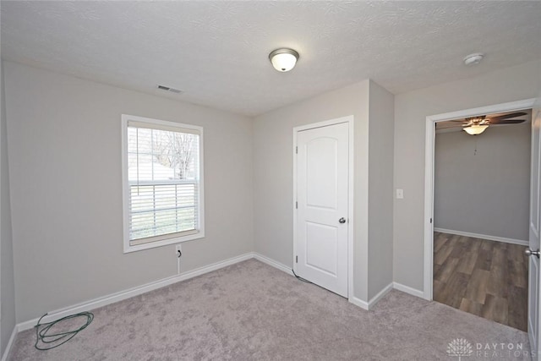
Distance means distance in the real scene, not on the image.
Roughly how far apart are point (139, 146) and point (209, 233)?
153 centimetres

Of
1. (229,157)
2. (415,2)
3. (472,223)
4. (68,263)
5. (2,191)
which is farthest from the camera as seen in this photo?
(472,223)

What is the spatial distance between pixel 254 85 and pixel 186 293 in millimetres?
2612

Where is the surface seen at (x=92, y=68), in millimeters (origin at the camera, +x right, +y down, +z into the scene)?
(-1694, -1062, 2129)

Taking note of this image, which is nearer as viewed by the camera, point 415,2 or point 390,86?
point 415,2

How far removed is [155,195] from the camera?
2902 millimetres

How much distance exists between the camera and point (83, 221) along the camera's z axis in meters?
2.38

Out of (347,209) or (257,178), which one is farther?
(257,178)

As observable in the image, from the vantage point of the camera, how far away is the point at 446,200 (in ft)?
17.3

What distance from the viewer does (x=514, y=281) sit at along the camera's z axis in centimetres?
290

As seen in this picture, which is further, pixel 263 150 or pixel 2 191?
pixel 263 150

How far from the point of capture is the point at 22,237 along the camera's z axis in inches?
81.7

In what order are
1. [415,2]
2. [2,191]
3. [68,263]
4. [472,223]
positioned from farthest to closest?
[472,223], [68,263], [2,191], [415,2]

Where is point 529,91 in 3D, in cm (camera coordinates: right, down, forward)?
(234, -80, 202)

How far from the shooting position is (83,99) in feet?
7.76

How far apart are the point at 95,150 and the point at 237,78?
174cm

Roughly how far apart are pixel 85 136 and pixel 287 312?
9.34ft

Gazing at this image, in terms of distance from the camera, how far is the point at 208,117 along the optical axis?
333cm

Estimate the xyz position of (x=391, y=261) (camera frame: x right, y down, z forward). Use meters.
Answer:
(1.53, 1.03, 2.83)

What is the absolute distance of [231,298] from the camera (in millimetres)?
2633

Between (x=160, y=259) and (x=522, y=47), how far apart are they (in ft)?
13.7

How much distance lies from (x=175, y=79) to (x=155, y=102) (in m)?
0.65

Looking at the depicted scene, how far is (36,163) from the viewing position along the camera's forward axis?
214 centimetres
